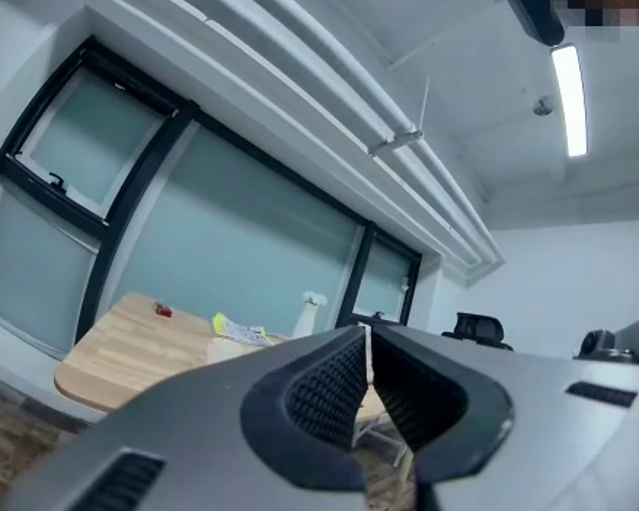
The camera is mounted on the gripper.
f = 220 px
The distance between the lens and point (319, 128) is 1.22 meters.
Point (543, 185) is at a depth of 1.98 meters.
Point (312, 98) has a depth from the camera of 0.98 meters.
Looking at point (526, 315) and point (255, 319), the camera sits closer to point (255, 319).
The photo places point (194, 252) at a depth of 1.24 meters.
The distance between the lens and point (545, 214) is 1.93 meters.
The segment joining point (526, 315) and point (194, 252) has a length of 3.26 meters.
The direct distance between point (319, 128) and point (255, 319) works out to 1.29 meters.
